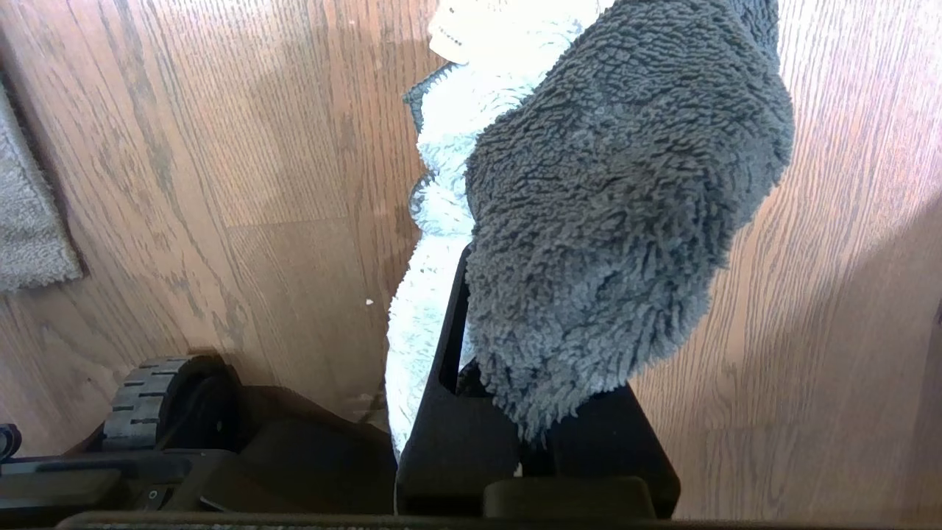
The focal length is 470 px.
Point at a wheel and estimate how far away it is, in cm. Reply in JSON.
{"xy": [158, 385], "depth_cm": 43.9}
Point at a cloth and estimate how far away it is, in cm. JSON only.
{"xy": [37, 255], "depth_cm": 46.3}
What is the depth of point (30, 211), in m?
0.449
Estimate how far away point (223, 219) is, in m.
0.472
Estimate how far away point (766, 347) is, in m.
0.545
